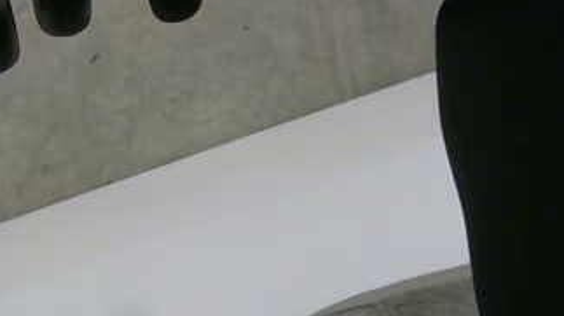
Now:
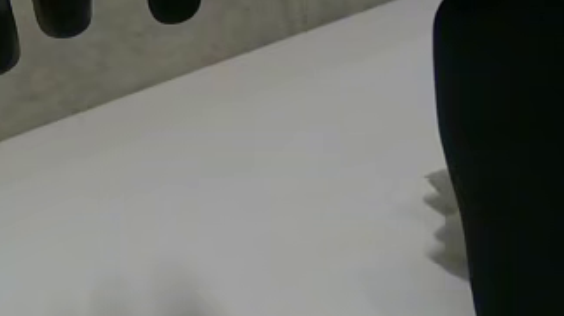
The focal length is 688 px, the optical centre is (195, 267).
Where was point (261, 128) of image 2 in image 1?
[361, 209]
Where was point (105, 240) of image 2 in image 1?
out of view
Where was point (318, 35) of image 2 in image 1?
[374, 104]
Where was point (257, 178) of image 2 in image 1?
[398, 277]
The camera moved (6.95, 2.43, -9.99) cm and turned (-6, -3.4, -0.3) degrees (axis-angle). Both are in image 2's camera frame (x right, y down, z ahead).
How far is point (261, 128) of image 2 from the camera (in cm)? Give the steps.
Same point in image 1: (361, 209)
Lens distortion: small
Without the rotation = (361, 209) rotated by (6, 3.4, 0.3) degrees = (408, 135)
Disparity in x = 408 - 261 = 147 px
Pixels from centre = 408 - 195 = 213 px
Depth = (focal length × move right - pixels from centre × move ahead) / disparity = (688 × 6.95 - 213 × (-9.99)) / 147 = (4781.6 - (-2127.87)) / 147 = 6909.47 / 147 = 47.0 cm
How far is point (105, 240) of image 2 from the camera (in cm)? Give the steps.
Same point in image 1: out of view, so can't triangulate
Depth ≈ 37.7 cm
